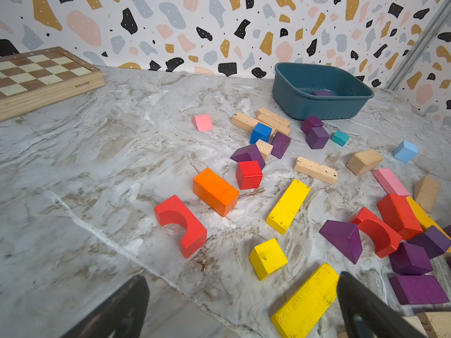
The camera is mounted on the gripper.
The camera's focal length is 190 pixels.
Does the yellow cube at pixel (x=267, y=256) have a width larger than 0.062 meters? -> No
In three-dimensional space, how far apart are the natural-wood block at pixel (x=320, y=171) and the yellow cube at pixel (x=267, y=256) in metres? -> distance from the natural-wood block at pixel (x=320, y=171) to the yellow cube at pixel (x=267, y=256) is roughly 0.183 meters
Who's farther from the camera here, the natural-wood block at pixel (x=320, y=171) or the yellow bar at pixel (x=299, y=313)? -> Comparing how far the natural-wood block at pixel (x=320, y=171) and the yellow bar at pixel (x=299, y=313) are from the camera, the farther is the natural-wood block.
